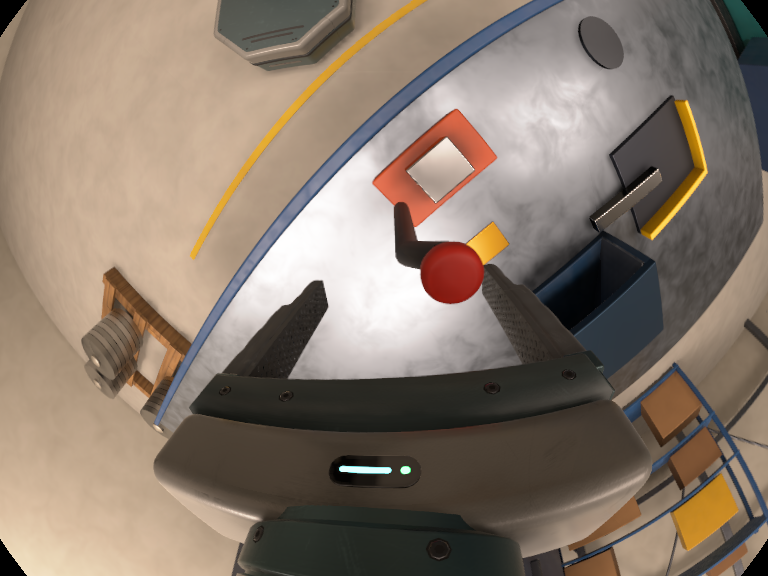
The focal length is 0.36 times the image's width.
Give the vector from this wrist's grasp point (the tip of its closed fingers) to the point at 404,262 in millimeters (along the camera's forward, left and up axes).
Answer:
(-52, 3, 13)

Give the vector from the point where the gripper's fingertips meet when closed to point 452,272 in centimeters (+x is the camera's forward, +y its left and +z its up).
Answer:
(-10.5, -1.2, 0.5)

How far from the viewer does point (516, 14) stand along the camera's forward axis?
0.713 feet

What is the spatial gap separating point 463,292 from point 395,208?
0.173 m

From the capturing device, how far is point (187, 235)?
1.287 metres

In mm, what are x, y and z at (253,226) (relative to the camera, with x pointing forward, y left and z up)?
(1268, 659, 311)

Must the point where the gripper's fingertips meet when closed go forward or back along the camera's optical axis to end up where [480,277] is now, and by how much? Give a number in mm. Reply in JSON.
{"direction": "back", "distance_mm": 104}

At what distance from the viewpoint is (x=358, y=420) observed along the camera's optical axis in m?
0.063

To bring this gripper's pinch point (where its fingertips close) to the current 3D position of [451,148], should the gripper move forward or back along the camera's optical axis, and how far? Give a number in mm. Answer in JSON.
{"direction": "forward", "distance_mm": 53}

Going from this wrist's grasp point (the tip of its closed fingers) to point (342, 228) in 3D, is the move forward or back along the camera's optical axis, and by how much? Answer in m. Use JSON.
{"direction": "forward", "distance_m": 0.196}

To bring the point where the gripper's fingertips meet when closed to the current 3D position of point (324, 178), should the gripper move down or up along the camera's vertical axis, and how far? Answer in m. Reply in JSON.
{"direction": "up", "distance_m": 0.148}

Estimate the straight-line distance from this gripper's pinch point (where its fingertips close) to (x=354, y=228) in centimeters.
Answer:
22.2

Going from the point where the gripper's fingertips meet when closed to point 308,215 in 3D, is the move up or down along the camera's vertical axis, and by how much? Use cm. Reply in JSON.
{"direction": "up", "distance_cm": 10.8}

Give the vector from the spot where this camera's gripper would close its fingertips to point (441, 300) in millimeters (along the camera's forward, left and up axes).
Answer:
(-98, -9, -6)

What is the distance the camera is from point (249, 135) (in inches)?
41.35

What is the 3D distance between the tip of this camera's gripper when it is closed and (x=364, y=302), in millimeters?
262

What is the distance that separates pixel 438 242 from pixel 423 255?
10mm

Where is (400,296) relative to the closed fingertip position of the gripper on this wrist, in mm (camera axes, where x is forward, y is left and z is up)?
(249, -13, -15)

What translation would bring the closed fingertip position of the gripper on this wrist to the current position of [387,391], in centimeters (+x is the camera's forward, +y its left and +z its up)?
(-13.5, 1.3, -3.0)
